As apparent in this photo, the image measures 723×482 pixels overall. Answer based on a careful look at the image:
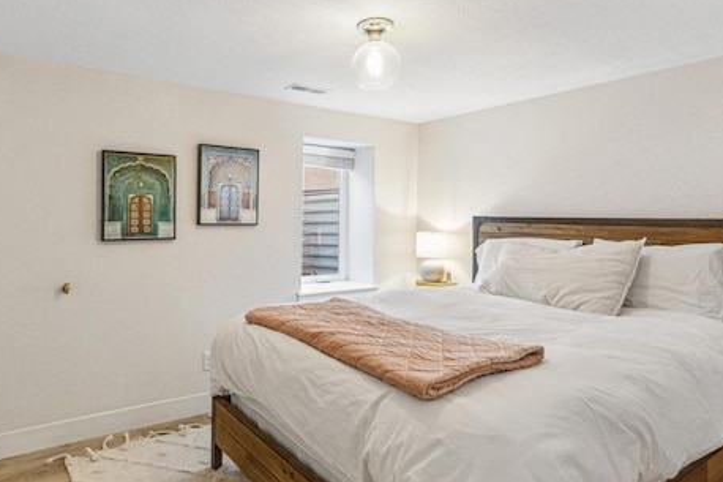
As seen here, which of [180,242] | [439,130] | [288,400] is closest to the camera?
[288,400]

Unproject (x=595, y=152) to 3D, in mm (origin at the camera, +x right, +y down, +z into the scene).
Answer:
(1479, -573, 3361)

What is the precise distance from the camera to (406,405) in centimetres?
150

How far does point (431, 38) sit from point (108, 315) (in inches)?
94.9

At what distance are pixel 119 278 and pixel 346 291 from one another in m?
1.78

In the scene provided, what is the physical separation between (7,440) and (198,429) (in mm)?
1028

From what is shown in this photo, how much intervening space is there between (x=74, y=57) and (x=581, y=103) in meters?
3.14

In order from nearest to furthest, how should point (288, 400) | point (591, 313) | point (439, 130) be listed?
point (288, 400) < point (591, 313) < point (439, 130)

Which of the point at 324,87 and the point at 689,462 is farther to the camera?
the point at 324,87

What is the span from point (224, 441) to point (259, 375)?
579 millimetres

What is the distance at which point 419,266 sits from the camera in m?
4.60

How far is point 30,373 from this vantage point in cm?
264

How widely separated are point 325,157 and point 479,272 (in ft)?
5.24

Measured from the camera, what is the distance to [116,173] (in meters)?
2.85

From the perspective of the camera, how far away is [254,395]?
211 cm

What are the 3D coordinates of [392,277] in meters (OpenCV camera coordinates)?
(0.25, 0.31, 4.41)

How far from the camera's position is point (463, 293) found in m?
3.14

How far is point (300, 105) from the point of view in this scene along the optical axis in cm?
371

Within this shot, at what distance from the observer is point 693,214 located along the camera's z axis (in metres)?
2.96

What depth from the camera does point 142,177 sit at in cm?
297

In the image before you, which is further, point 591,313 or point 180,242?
point 180,242

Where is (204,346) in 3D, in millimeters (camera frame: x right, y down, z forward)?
(-1066, 711, 3308)

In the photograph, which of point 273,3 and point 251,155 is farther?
point 251,155
